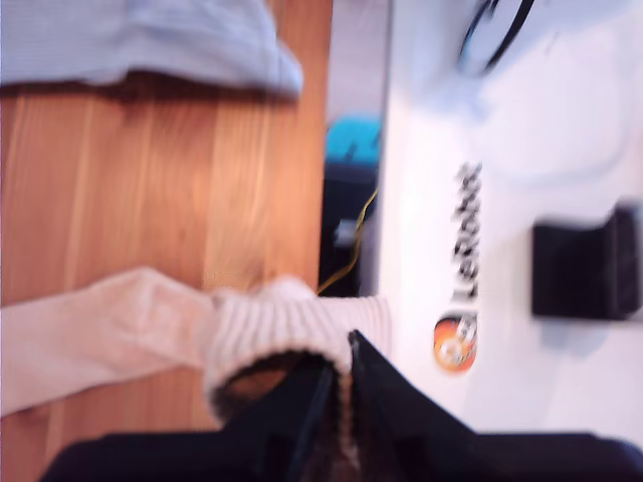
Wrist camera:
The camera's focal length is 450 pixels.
Question: Quick one: depth of the spot at pixel (x=35, y=391) (inches)? No need to be exact.
Answer: around 12 in

Question: the spot at pixel (x=228, y=154) further than 11 in from cam
Answer: yes

Question: Give me the range from the camera to the spot at pixel (x=494, y=271). I need it in inches. No need to be exact.
Answer: around 15 in

Question: The spot at pixel (x=494, y=271) to the spot at pixel (x=228, y=154), how far (inches)? No need to be exact.
Answer: around 9 in

Question: Depth estimate for the spot at pixel (x=562, y=423), please. I need it in inches. No need to be exact.
Answer: around 15 in

Question: Say the depth of the spot at pixel (x=373, y=236). I need it in inches. No need to be exact.
Answer: around 15 in

Question: Report the point-to-point distance between the spot at pixel (x=534, y=291) and the spot at pixel (x=373, y=236). I need it in inches. No need to be exact.
Answer: around 6 in

Question: What's the z-distance of the spot at pixel (x=534, y=291) from the camera (inches)? No need to be exact.
Answer: around 15 in

